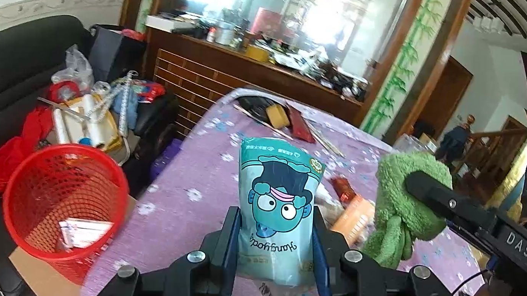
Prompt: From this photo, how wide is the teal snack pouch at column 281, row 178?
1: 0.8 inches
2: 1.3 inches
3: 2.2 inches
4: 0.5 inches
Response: 2

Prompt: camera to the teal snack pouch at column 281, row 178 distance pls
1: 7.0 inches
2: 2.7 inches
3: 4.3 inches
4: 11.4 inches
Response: 3

